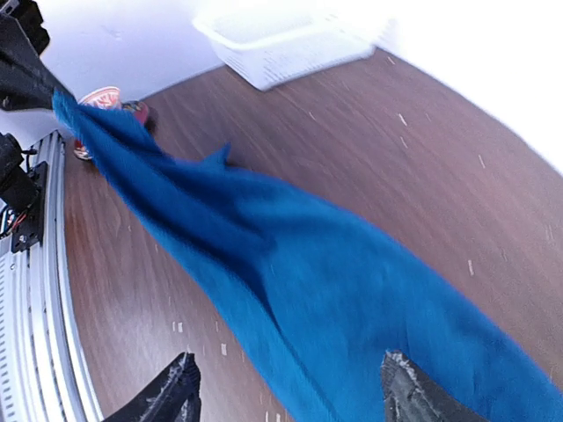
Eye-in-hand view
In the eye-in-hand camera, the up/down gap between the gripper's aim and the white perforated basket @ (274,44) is 153 mm up.
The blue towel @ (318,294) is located 188 mm from the end effector's fingertips.
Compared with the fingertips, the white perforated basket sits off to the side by 20 mm left.
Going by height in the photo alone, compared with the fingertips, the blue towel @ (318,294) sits higher.
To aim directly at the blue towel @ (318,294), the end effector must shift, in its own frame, down.
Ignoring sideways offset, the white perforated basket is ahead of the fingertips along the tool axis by 406 mm.
